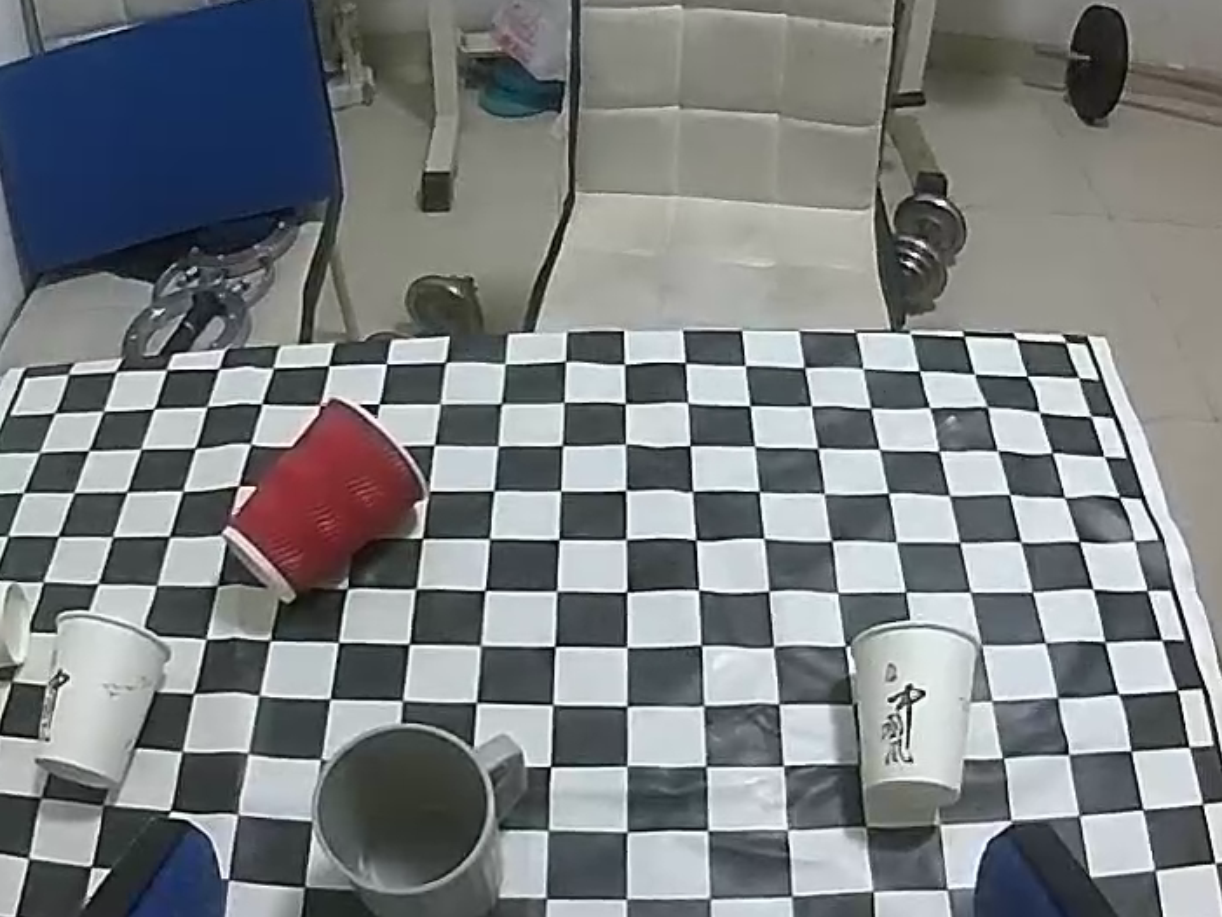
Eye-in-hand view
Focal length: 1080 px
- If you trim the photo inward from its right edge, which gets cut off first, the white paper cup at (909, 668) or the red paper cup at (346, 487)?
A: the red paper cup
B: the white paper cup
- B: the white paper cup
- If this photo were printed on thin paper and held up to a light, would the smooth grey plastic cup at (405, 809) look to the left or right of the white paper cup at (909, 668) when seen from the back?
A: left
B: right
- B: right
